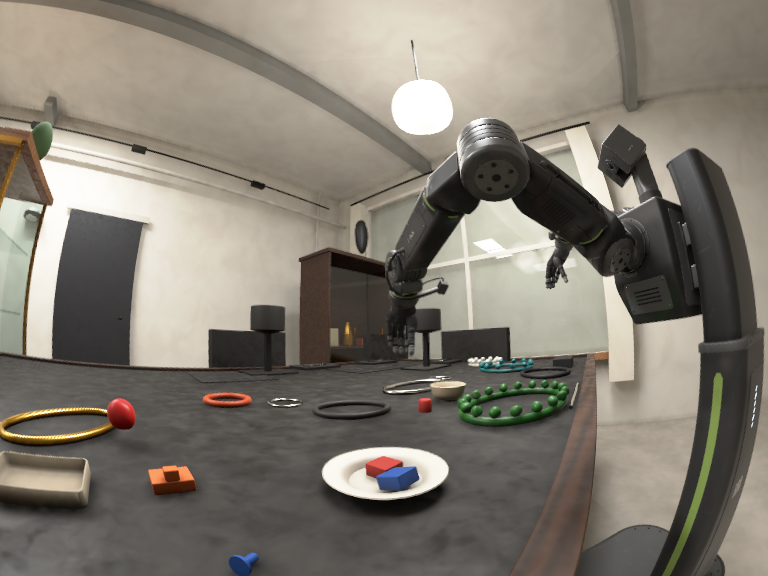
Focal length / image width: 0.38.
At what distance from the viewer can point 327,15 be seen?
146.5cm

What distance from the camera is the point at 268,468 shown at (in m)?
0.319

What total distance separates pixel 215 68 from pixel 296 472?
294.9 centimetres

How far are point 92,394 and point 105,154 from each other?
3056mm

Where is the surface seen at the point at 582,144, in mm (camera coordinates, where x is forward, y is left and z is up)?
(2134, -1917, 1386)

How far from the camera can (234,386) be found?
92.1 cm

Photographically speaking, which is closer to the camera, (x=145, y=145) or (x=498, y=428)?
(x=498, y=428)

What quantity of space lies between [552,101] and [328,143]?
100.94 inches

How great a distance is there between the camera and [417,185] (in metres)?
3.694

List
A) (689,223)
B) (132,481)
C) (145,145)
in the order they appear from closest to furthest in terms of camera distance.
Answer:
1. (132,481)
2. (689,223)
3. (145,145)

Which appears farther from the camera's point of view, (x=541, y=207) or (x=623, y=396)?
(x=623, y=396)

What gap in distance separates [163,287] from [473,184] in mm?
3294

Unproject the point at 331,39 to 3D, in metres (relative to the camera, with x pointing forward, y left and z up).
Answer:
(1.704, 0.416, 1.967)

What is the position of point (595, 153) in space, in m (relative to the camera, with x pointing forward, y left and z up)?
(2.050, -1.994, 1.268)

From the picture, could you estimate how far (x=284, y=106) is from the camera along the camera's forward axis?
243.6 centimetres

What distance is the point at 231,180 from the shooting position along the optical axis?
3.261 metres

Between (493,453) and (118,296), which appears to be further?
(118,296)

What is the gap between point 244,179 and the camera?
3163 millimetres

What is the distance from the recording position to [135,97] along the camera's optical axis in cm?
172.7

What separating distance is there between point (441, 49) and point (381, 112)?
3.214ft

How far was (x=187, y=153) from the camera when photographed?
277.7cm

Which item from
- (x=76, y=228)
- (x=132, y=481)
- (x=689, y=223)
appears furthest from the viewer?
(x=76, y=228)

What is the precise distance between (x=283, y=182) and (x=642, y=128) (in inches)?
181.18
